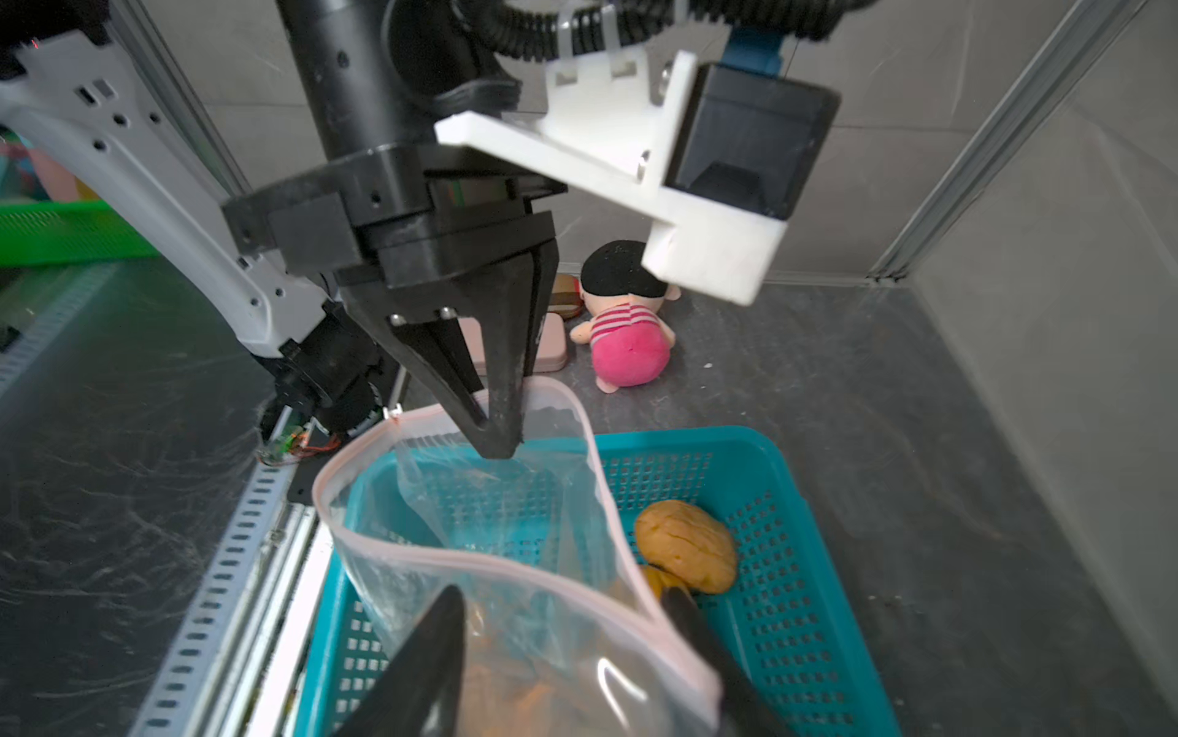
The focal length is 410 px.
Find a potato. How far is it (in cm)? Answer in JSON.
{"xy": [685, 543], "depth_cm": 35.0}
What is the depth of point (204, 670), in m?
0.342
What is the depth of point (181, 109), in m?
0.527
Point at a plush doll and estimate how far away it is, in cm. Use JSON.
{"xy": [632, 339], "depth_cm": 46.3}
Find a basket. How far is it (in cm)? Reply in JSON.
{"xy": [783, 620], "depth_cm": 31.3}
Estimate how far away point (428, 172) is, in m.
0.099
